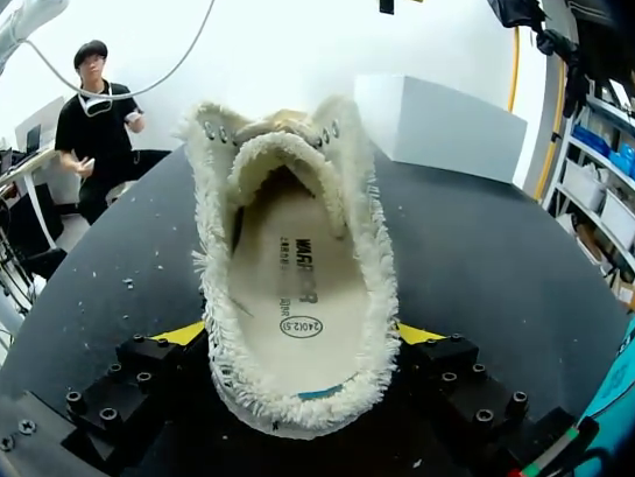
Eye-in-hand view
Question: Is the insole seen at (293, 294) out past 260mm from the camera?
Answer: no

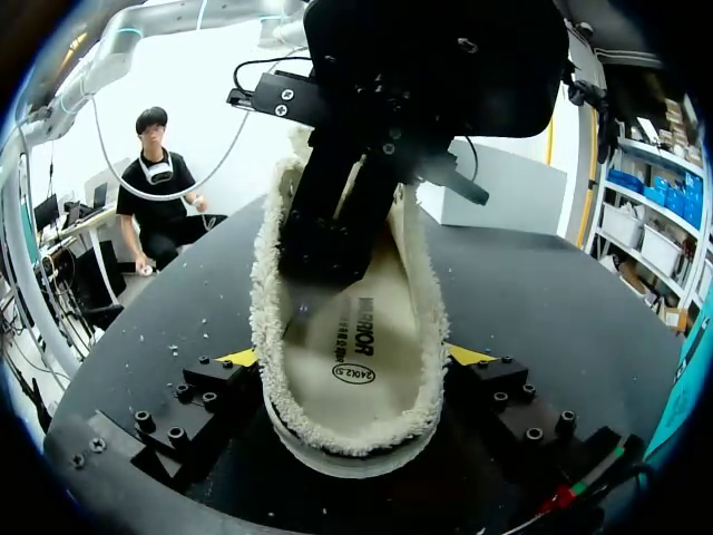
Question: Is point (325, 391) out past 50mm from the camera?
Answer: yes

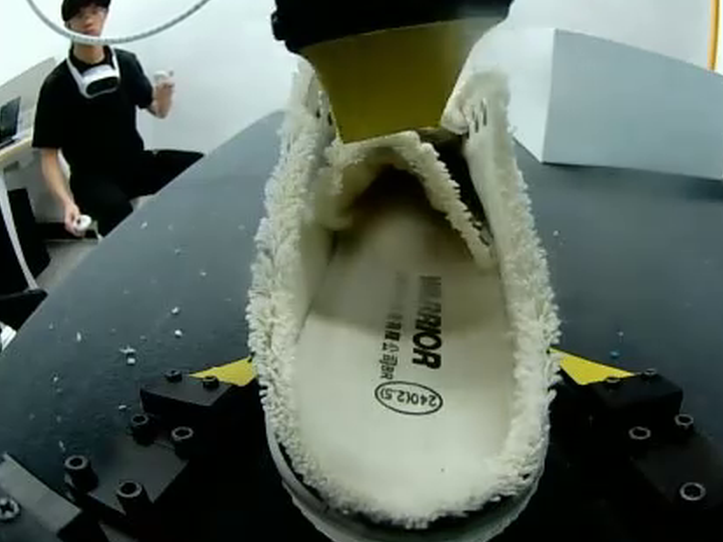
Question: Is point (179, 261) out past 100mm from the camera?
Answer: yes

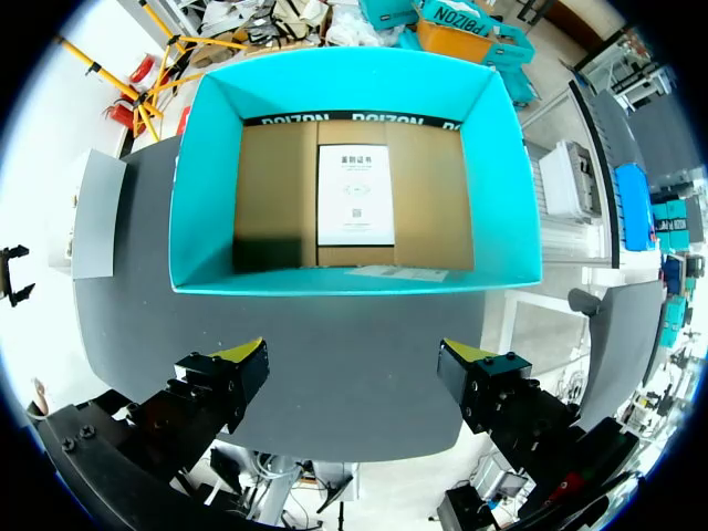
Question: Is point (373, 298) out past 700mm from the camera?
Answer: no

